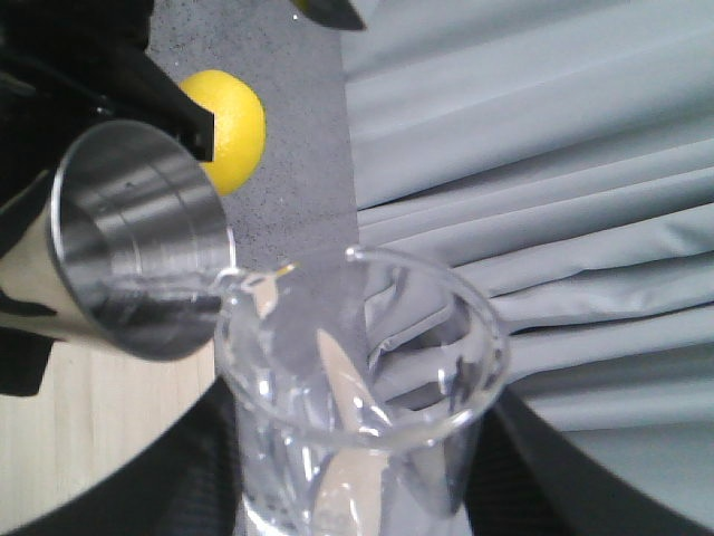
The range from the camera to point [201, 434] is 8.6 centimeters.
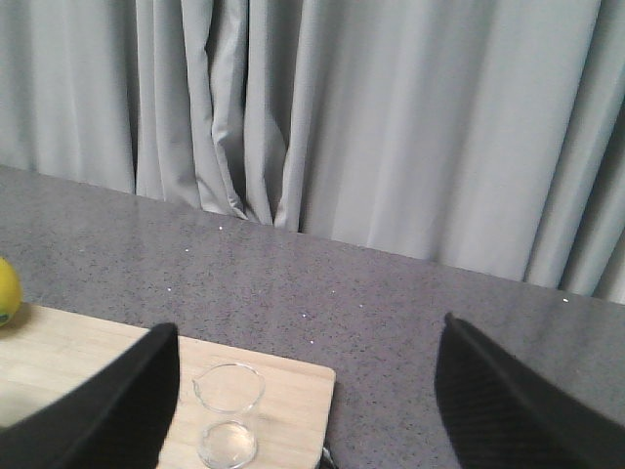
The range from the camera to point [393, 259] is 71.3 centimeters.
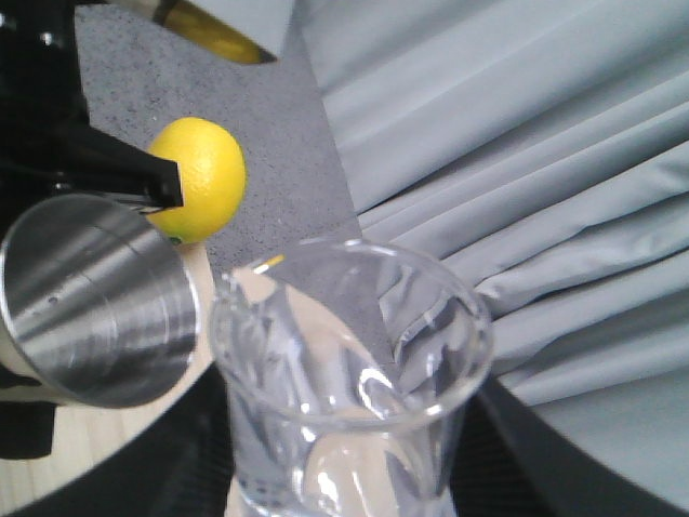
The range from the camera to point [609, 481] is 7.0 centimeters.
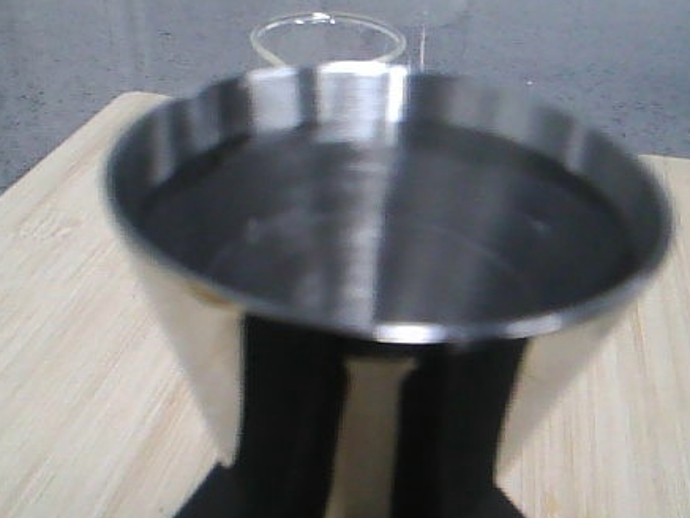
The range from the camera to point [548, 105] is 10.0 centimeters.
